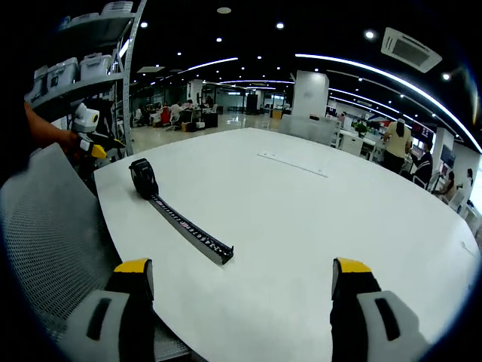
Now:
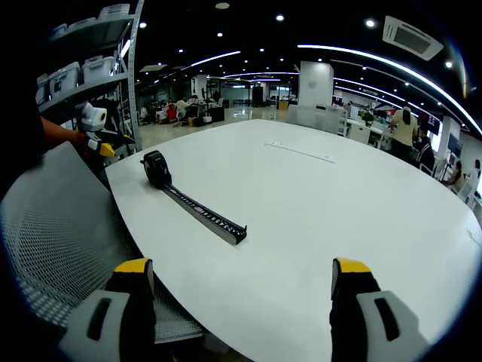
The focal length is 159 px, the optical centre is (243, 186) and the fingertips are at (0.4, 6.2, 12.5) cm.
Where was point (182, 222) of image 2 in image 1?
[167, 237]
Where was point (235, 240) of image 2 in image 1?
[221, 260]
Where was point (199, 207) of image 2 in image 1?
[185, 223]
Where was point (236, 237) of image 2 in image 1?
[223, 257]
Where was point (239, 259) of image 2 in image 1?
[226, 279]
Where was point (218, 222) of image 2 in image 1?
[203, 240]
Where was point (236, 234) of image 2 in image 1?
[222, 254]
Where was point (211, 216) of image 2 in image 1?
[197, 232]
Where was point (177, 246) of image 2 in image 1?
[161, 262]
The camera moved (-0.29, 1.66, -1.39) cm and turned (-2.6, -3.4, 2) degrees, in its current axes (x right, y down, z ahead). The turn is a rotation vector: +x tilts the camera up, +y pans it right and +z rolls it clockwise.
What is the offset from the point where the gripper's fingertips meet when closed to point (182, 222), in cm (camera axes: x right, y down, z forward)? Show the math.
Same point in image 1: (167, 237)
Lens distortion: too large to triangulate
Depth by eye ≈ 26.9 cm
Right of the camera ≈ -11.0 cm
Down from the camera ≈ 6.4 cm
Offset = (right, down, depth) − fingertips = (-11.0, 6.4, 26.9) − (0.4, 6.2, 12.5) = (-11.4, 0.2, 14.4) cm
Between the fingers? no
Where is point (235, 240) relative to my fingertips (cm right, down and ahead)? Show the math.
Same point in image 1: (221, 260)
Lens distortion: too large to triangulate
Depth by eye ≈ 22.9 cm
Right of the camera ≈ -1.2 cm
Down from the camera ≈ 8.0 cm
Offset = (right, down, depth) − fingertips = (-1.2, 8.0, 22.9) − (0.4, 6.2, 12.5) = (-1.6, 1.8, 10.4) cm
Between the fingers? no
